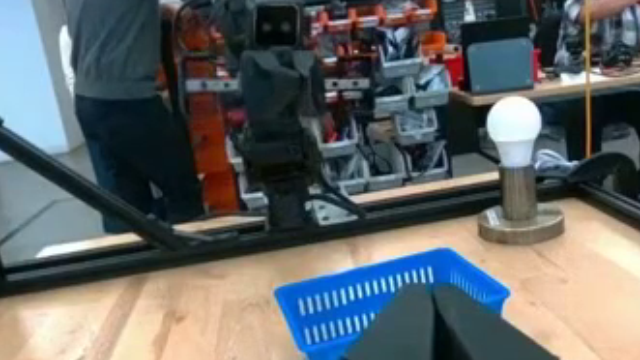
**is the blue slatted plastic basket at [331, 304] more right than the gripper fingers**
No

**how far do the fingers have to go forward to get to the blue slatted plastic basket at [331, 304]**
366 mm

